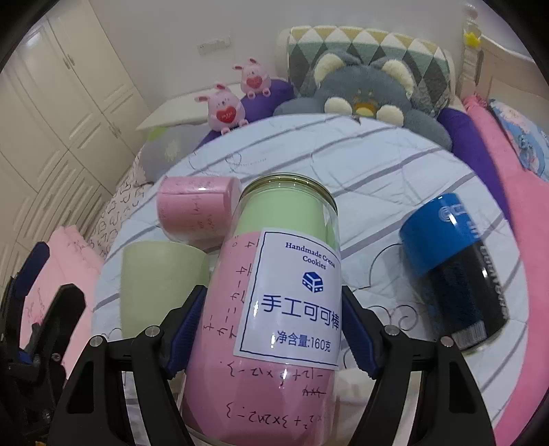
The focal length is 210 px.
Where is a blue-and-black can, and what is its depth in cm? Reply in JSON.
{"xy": [448, 257], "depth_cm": 9.8}
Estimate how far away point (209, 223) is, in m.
0.17
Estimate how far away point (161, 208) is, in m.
0.17
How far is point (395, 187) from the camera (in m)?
0.19
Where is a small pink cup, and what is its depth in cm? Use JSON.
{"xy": [195, 208], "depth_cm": 16.5}
